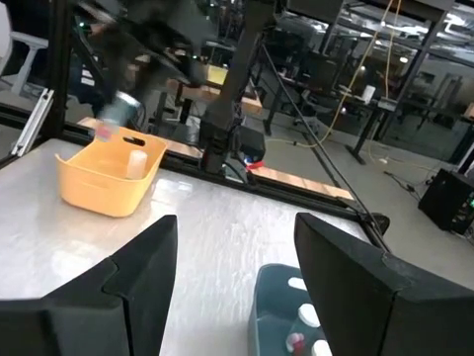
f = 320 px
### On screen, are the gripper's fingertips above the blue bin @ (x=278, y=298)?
Yes.

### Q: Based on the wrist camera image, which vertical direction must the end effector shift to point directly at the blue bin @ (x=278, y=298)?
Down.

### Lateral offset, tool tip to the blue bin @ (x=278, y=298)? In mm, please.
73mm to the right.

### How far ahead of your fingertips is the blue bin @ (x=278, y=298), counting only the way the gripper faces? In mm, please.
227mm.

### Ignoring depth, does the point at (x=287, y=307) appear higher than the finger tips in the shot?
No.

